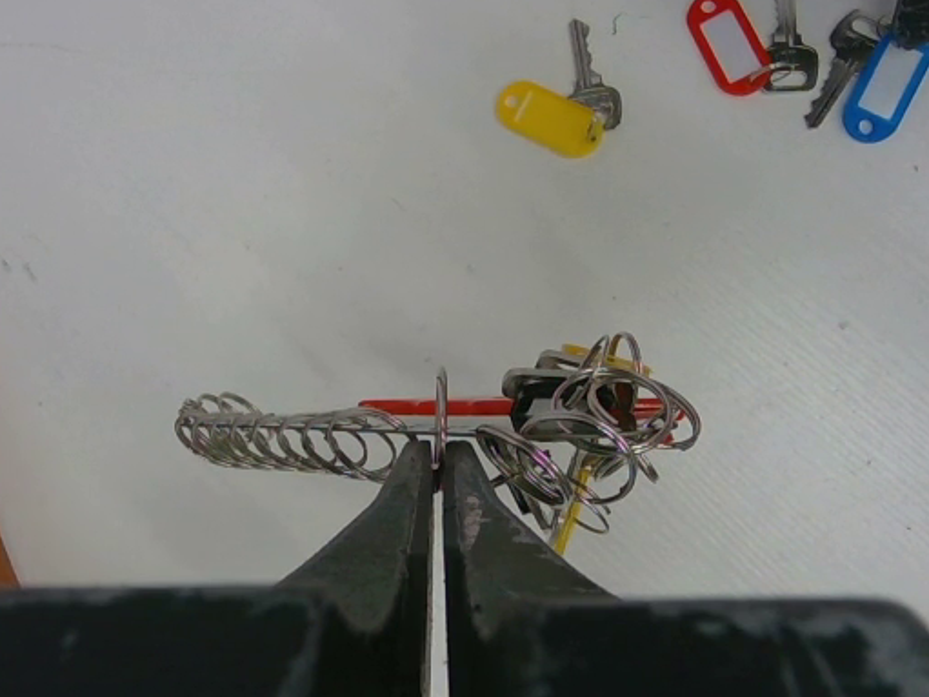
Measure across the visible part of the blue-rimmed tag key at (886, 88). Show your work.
Real size ≈ 2.3 cm
Edge pixels: (859, 75), (911, 101)
Size in the image = √((911 - 859)² + (101 - 75)²) = 58 px
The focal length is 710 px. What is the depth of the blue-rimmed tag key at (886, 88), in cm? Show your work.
Depth = focal length · real size / size in the image = 710 · 2.3 / 58 = 28.2 cm
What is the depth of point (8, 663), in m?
0.032
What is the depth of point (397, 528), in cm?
9.5
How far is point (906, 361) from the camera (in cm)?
28.3
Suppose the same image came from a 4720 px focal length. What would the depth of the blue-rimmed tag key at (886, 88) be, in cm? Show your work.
Depth = focal length · real size / size in the image = 4720 · 2.3 / 58 = 187.2 cm
